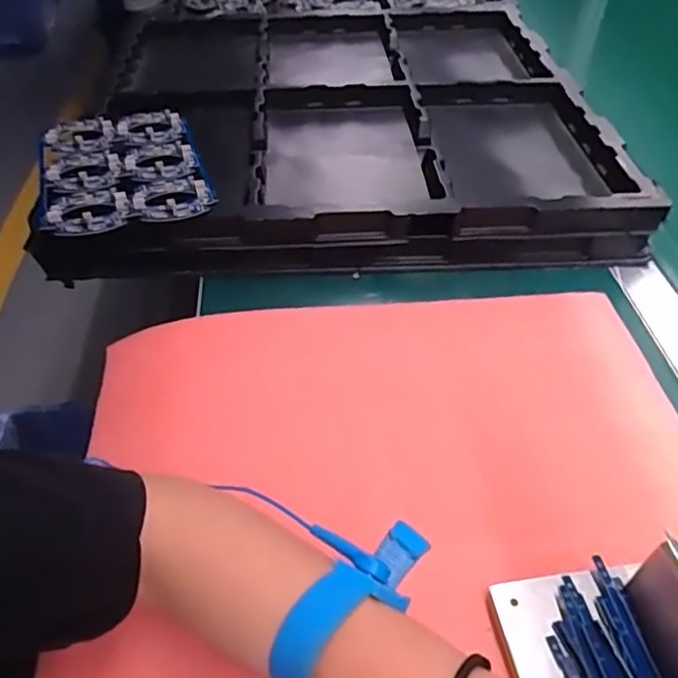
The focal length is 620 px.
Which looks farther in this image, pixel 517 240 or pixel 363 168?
pixel 363 168

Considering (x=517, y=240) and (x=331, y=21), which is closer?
(x=517, y=240)

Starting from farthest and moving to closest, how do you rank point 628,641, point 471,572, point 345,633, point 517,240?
1. point 517,240
2. point 471,572
3. point 628,641
4. point 345,633

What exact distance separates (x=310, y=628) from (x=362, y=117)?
22.64 inches

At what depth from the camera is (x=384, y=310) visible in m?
0.47

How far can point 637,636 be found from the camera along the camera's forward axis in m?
0.30

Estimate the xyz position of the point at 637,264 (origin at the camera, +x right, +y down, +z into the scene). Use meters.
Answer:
(0.257, -0.065, 0.540)

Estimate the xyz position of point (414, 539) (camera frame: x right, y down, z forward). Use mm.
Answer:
(33, 88, 273)

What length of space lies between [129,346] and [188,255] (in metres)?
0.09

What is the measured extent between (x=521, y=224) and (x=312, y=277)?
0.18 metres

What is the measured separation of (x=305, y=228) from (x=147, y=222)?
0.412 feet

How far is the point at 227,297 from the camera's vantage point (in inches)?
20.94

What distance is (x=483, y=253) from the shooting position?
52.5 centimetres

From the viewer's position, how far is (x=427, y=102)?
0.67m

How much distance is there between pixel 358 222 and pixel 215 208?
0.387 ft

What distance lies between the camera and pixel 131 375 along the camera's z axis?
44.9 centimetres

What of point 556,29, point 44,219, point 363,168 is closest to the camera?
point 44,219

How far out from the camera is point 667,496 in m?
0.37

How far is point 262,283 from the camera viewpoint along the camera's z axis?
53.0 cm

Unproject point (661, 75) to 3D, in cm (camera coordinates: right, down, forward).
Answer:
(81.2, -66.4, 157.0)

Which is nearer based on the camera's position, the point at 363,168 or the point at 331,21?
the point at 363,168

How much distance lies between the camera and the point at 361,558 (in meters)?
0.26

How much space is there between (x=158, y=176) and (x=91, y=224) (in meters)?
0.09
